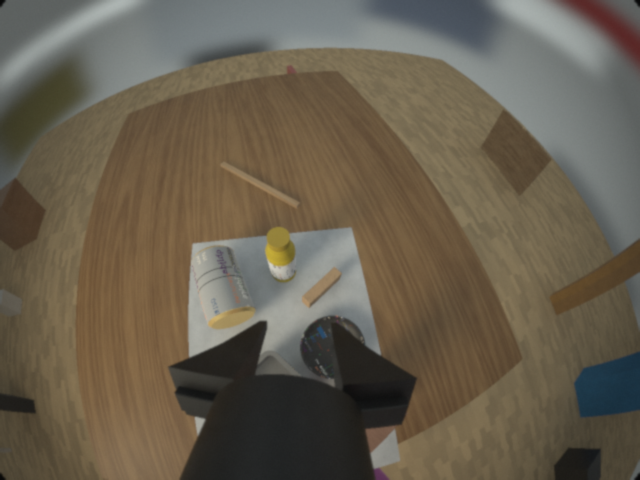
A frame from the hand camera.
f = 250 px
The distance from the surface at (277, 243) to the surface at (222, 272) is 3.7 inches.
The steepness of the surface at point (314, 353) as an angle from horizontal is 0°.
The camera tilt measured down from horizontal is 60°.
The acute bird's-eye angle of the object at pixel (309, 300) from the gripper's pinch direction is 46°.
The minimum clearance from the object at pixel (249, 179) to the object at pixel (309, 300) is 5.8 inches.
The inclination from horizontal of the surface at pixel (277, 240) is 0°.
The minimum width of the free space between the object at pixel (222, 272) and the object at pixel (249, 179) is 5.9 inches.
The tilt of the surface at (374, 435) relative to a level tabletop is 0°.
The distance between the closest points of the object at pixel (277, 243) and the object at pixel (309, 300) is 1.5 inches.
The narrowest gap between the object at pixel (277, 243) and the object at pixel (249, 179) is 4.3 inches.
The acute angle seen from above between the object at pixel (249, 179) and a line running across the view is 33°.
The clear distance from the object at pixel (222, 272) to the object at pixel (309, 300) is 2.8 inches.
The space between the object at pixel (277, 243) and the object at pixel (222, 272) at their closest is 1.7 inches.
